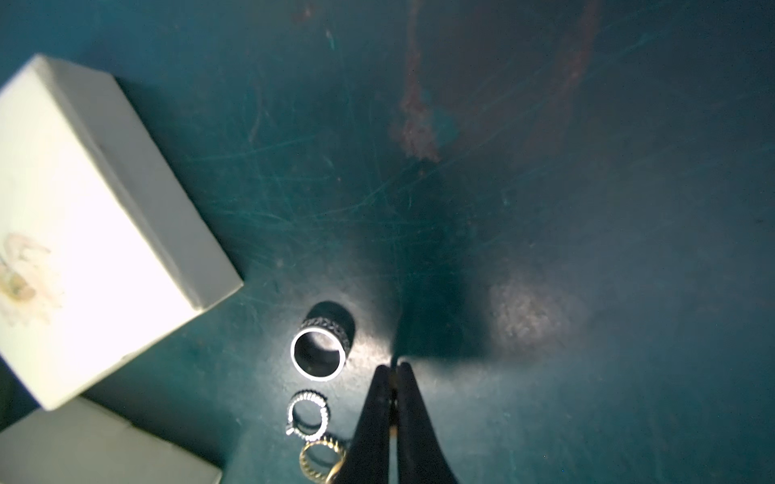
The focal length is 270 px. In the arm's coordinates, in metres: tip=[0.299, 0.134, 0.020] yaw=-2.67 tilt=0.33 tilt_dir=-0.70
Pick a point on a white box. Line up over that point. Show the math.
White box: pixel (114, 263)
Going straight down, the gripper lands at: (402, 369)
Error right in the picture ≈ -0.093 m
Error up in the picture ≈ 0.042 m
Picture right, in the arm's axes = (cos(yaw), sin(yaw)) = (cos(-2.67), sin(-2.67)) = (-0.891, -0.454)
Picture up, in the arm's axes = (-sin(yaw), cos(yaw)) = (0.454, -0.891)
Move = error right × picture right + error up × picture up = -0.093 × (-0.891, -0.454) + 0.042 × (0.454, -0.891) = (0.102, 0.005) m
New position = tip + move = (0.299, 0.134) + (0.102, 0.005) = (0.401, 0.139) m
Distance to move = √(0.102² + 0.005²) = 0.102 m
Already lined up (within 0.02 m)? 0.102 ≥ 0.02, so no
